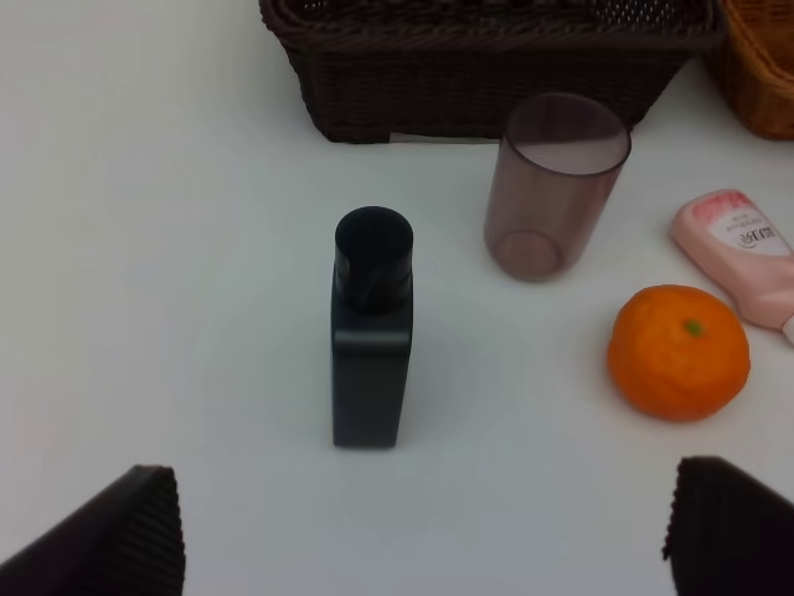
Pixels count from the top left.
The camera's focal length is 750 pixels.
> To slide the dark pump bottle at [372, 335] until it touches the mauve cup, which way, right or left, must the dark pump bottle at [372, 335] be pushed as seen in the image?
right
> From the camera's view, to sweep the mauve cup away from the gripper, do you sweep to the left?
no
